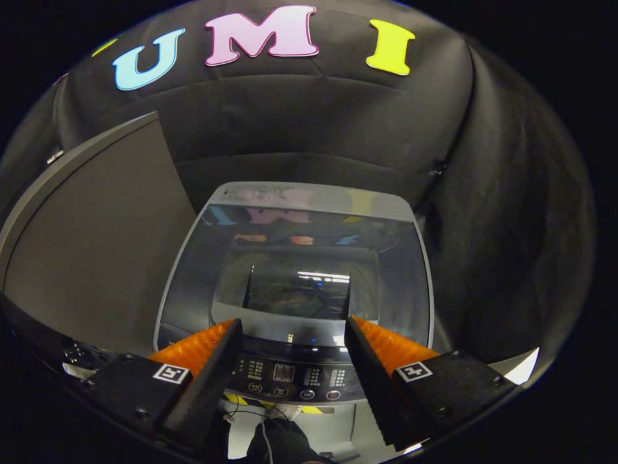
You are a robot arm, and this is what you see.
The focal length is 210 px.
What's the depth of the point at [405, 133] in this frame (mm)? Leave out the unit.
672
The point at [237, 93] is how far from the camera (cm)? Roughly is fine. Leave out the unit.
52
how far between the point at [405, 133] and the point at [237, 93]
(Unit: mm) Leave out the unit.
651
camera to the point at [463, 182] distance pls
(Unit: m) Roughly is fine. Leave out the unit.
0.66
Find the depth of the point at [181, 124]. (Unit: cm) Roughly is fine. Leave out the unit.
57
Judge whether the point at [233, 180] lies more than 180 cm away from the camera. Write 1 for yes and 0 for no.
0
